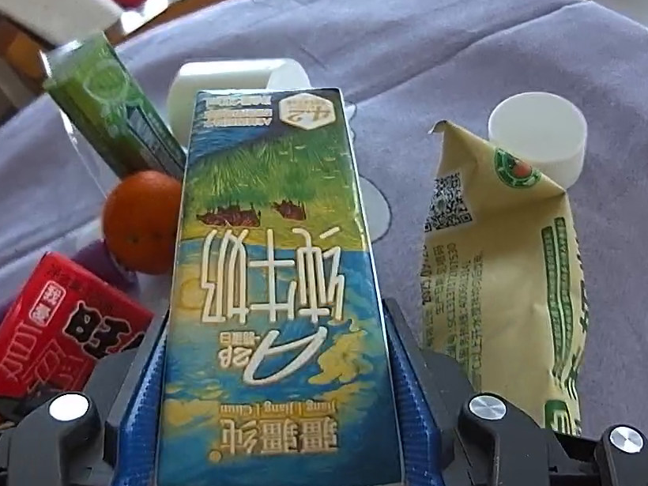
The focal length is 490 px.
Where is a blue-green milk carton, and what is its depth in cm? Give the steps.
Pixel: (269, 224)
Endpoints: (171, 296), (378, 295)
Size in pixels = sqrt((378 - 171)^2 + (296 - 295)^2) = 207 px
Actual size: about 4.7 cm
Distance from the camera = focal length * actual size / size in pixels = 490 * 4.7 / 207 = 11.1 cm
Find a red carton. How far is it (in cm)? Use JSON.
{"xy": [47, 342], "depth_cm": 12.2}
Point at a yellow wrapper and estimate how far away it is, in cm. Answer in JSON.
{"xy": [505, 270], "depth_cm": 11.2}
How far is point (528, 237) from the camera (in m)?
0.113
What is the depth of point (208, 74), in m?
0.202
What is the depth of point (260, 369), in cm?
9.7
